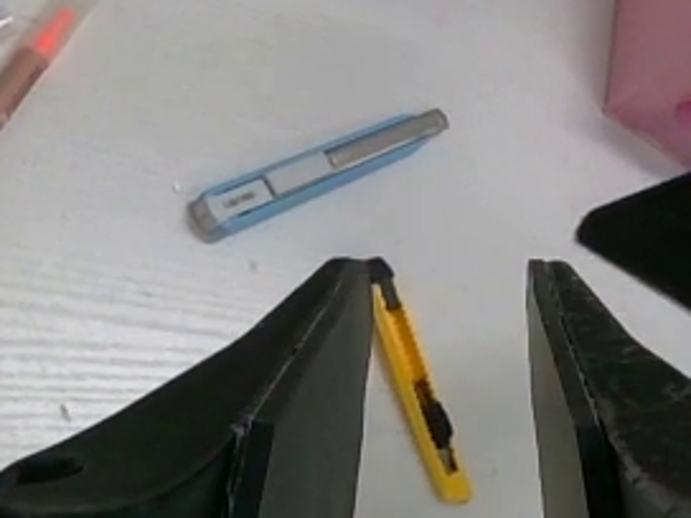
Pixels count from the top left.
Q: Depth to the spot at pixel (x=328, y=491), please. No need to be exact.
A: Roughly 5 inches from the viewpoint.
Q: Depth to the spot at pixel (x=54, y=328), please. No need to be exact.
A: Roughly 14 inches from the viewpoint.
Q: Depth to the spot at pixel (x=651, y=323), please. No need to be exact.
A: Roughly 20 inches from the viewpoint.
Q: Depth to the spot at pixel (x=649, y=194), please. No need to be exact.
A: Roughly 13 inches from the viewpoint.
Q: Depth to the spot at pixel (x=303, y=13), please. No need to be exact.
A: Roughly 18 inches from the viewpoint.
